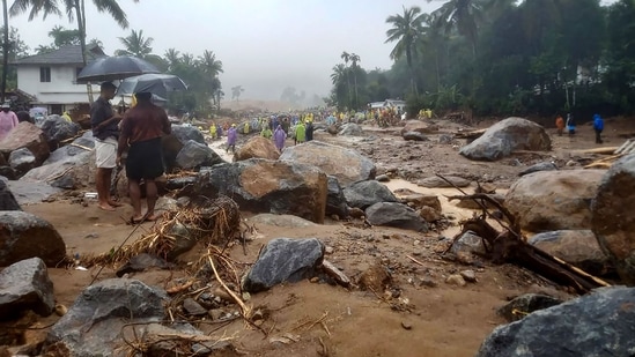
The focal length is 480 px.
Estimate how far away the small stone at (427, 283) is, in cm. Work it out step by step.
Endpoints: (419, 281), (437, 284)
Actual span ≈ 11.9 cm
Apparent span = sqrt((437 - 419)^2 + (284 - 281)^2) = 18 px
Distance from the camera = focal length * actual span / apparent span = 480 * 11.9 / 18 = 317.3 cm
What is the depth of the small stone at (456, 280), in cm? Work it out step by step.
Endpoints: (446, 278), (466, 283)
Actual span ≈ 14.2 cm
Apparent span = sqrt((466 - 446)^2 + (283 - 278)^2) = 21 px
Distance from the camera = focal length * actual span / apparent span = 480 * 14.2 / 21 = 324.6 cm
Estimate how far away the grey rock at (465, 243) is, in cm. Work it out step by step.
Endpoints: (450, 250), (485, 250)
Actual span ≈ 30.1 cm
Apparent span = 485 - 450 = 35 px
Distance from the camera = focal length * actual span / apparent span = 480 * 30.1 / 35 = 412.8 cm
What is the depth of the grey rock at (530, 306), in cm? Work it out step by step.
Endpoints: (504, 319), (559, 298)
Actual span ≈ 32.7 cm
Apparent span = sqrt((559 - 504)^2 + (319 - 298)^2) = 59 px
Distance from the camera = focal length * actual span / apparent span = 480 * 32.7 / 59 = 266.0 cm
